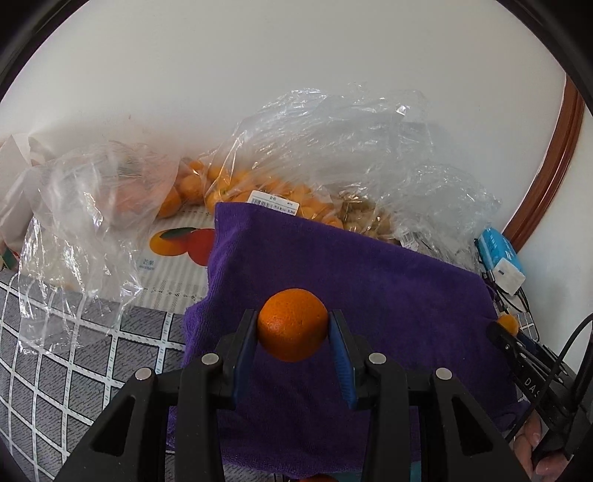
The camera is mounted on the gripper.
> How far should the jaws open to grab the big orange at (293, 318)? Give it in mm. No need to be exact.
34 millimetres
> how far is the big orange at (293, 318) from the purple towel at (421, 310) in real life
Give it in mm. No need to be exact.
192 millimetres
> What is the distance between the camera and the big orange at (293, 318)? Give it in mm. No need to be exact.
101 millimetres
